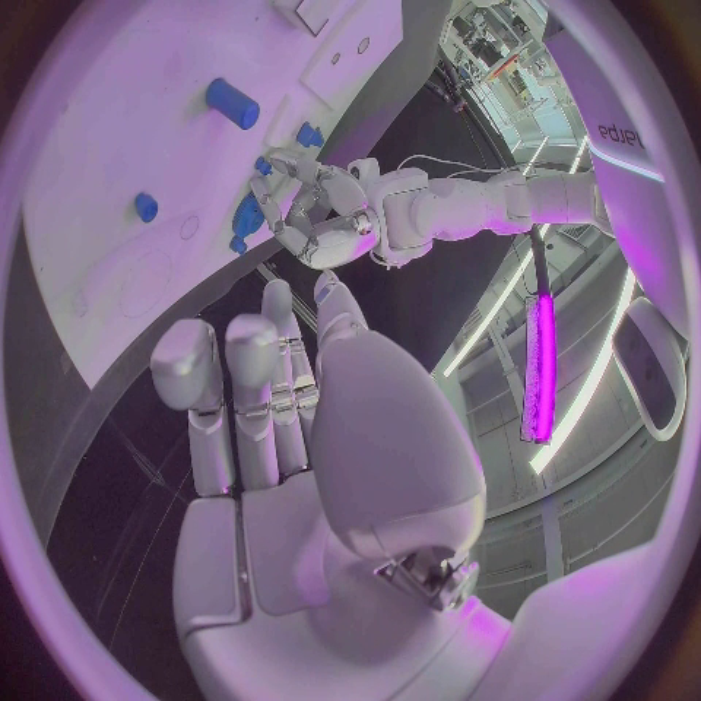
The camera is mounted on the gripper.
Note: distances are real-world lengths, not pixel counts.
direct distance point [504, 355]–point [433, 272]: 76.5 inches
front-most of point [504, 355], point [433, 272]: point [433, 272]
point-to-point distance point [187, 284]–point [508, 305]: 165.7 inches
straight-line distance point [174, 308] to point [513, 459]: 111.4 inches
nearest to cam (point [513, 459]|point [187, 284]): point [187, 284]
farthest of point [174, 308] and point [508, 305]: point [508, 305]
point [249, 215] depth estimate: 8.8 inches
